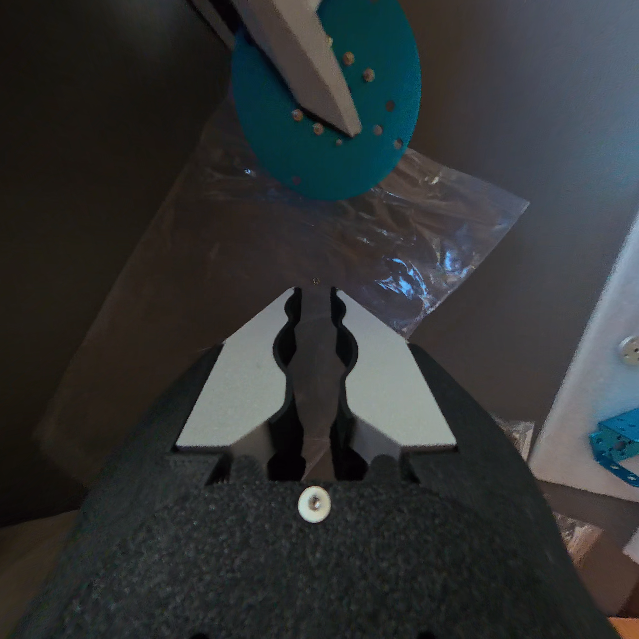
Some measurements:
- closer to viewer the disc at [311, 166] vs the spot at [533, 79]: The disc at [311, 166]
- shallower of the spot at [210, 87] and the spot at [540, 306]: The spot at [210, 87]
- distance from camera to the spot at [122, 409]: 18.2 cm
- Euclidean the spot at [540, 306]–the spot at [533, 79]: 13.6 cm
